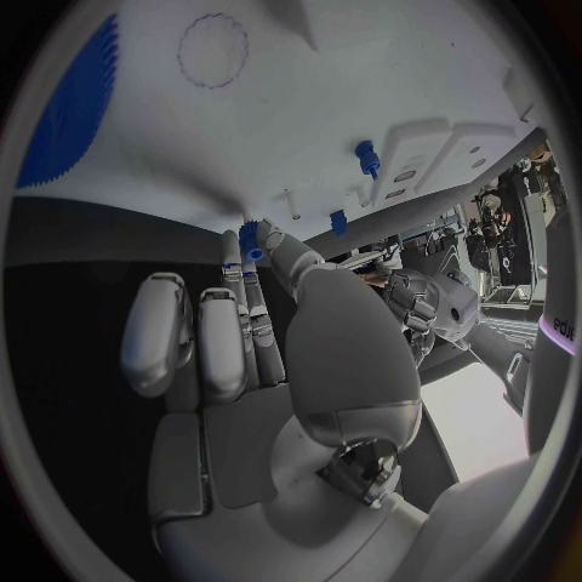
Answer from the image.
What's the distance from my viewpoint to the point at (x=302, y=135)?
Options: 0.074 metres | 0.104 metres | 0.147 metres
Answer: 0.074 metres
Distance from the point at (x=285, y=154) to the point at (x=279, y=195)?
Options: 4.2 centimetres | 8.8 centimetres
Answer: 4.2 centimetres
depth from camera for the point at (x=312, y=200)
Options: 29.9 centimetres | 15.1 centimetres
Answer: 15.1 centimetres
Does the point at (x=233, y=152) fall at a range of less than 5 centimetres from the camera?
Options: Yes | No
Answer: No
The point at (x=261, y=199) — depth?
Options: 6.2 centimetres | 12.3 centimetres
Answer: 12.3 centimetres
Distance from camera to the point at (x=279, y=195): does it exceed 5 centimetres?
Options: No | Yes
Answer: Yes
